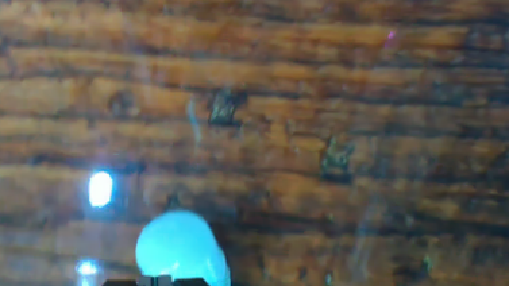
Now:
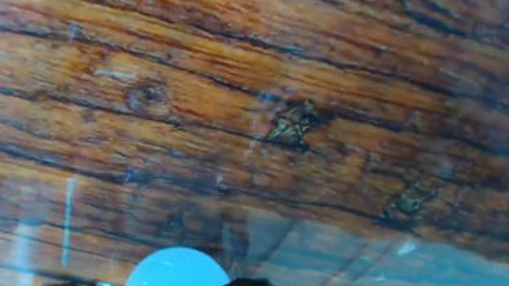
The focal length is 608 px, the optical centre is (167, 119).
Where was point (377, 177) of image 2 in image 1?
[301, 139]
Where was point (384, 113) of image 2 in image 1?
[280, 87]
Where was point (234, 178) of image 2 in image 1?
[200, 157]
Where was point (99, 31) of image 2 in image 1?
[83, 65]
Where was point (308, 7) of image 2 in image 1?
[197, 24]
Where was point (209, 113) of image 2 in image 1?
[166, 108]
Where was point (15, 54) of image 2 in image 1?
[40, 90]
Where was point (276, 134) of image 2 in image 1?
[214, 116]
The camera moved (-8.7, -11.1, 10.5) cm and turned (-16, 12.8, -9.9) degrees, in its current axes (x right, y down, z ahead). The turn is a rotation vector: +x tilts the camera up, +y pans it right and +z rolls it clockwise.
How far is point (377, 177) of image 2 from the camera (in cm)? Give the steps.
Match in image 1: (301, 139)
Lens distortion: small
With the camera's turn undone = (301, 139) rotated by (16, -12.8, 9.9) degrees = (174, -21)
Parallax in x = 174 - 377 = -203 px
Pixels from centre = 174 - 167 = 7 px
Depth = (focal length × move right - pixels from centre × move ahead) / parallax = (608 × (-8.7) - 7 × 10.5) / (-203) = (-5289.6 - 73.5) / (-203) = -5363.1 / (-203) = 26.4 cm
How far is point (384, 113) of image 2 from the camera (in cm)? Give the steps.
Match in image 1: (280, 87)
Lens distortion: small
With the camera's turn undone = (280, 87) rotated by (16, -12.8, 9.9) degrees = (164, -79)
Parallax in x = 164 - 384 = -220 px
Pixels from centre = 164 - 167 = -3 px
Depth = (focal length × move right - pixels from centre × move ahead) / parallax = (608 × (-8.7) - (-3) × 10.5) / (-220) = (-5289.6 - (-31.5)) / (-220) = -5258.1 / (-220) = 23.9 cm
